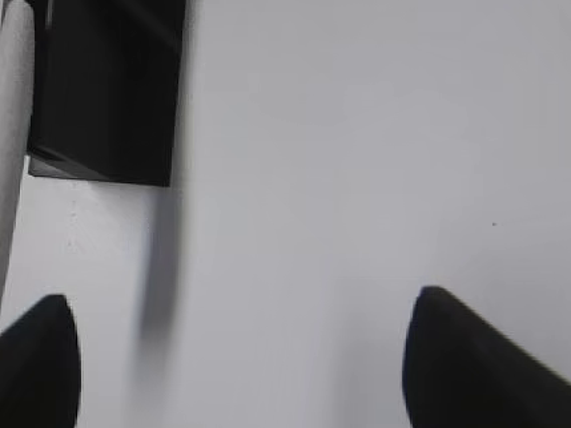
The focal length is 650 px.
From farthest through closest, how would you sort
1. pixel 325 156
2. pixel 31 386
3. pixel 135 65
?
pixel 325 156, pixel 135 65, pixel 31 386

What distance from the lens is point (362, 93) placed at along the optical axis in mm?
365

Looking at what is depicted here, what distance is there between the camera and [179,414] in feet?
1.15

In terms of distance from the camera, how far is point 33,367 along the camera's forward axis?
9.6 cm

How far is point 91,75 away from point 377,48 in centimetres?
16.2

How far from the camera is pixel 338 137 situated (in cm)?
36.3

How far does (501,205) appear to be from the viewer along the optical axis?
1.188ft

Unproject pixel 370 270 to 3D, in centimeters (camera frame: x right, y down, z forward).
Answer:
(4.6, 3.1, 35.8)

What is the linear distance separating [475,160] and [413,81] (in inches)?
2.17

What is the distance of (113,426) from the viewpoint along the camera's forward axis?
0.35m

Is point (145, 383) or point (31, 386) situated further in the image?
point (145, 383)

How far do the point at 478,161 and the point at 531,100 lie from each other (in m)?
0.04

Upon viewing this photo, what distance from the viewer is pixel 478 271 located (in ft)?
1.18

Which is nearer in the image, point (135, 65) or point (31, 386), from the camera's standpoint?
point (31, 386)

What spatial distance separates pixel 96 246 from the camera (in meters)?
0.35

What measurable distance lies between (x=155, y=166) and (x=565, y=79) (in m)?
0.23

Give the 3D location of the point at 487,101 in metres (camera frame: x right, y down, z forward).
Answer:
(0.111, -0.062, 0.366)

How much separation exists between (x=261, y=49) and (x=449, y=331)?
28.9cm

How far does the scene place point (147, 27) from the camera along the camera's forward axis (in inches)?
12.77

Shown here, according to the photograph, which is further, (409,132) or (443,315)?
(409,132)

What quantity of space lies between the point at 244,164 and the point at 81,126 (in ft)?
0.34

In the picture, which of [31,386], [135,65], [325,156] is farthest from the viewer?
[325,156]

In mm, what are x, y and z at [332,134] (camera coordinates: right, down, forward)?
(26, -44, 363)
